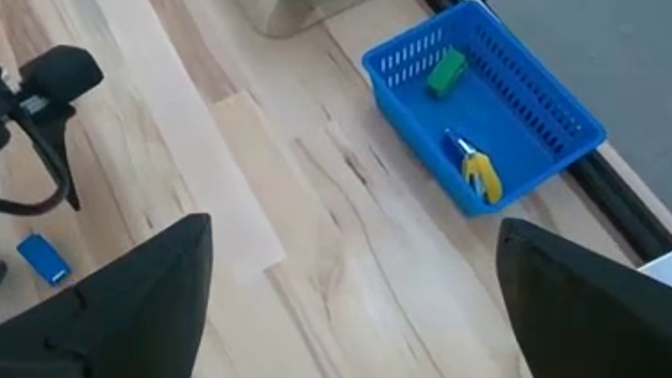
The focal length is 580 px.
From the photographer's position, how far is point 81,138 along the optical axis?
47.1cm

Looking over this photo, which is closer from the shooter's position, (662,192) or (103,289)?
(103,289)

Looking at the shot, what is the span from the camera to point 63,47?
363mm

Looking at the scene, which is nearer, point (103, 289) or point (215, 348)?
point (103, 289)

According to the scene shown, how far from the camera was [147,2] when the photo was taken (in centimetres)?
52.9

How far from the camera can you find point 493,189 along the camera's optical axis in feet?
1.460

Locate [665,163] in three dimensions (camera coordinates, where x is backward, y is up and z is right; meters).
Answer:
(-1.459, 0.064, 0.801)

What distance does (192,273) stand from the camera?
93 mm

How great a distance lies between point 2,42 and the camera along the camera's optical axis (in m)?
0.508

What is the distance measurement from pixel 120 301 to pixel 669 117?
169.8 centimetres

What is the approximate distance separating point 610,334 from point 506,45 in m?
0.416

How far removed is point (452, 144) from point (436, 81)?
53mm

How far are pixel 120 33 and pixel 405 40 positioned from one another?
26.1 centimetres

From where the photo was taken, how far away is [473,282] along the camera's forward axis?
436mm

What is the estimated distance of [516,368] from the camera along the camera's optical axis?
1.355 ft

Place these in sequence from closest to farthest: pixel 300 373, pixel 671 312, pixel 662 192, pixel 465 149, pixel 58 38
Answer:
1. pixel 671 312
2. pixel 300 373
3. pixel 465 149
4. pixel 58 38
5. pixel 662 192

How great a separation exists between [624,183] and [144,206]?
14.52 inches

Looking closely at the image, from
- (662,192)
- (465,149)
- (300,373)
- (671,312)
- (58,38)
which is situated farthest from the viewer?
(662,192)

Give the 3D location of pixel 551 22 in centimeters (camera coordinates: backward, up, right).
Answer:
(-162.9, 46.7, 60.0)

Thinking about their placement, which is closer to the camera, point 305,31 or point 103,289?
point 103,289

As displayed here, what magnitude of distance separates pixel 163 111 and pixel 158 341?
430 millimetres

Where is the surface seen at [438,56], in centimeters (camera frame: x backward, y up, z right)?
(-48.8, 11.2, 8.5)

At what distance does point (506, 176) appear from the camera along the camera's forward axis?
465 millimetres
